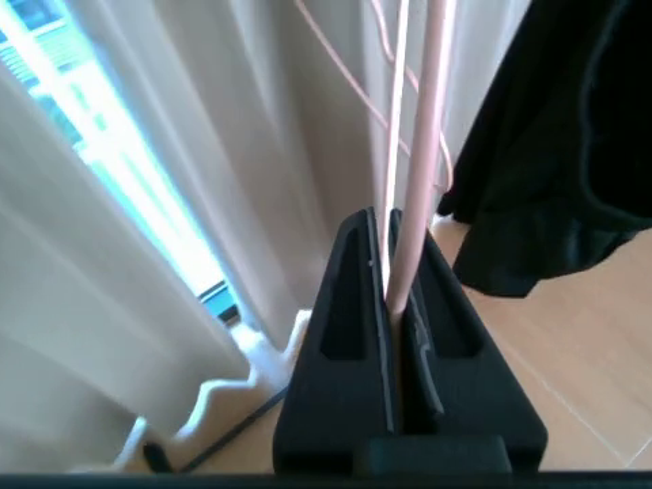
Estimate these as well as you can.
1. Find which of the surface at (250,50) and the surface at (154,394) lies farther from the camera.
surface at (154,394)
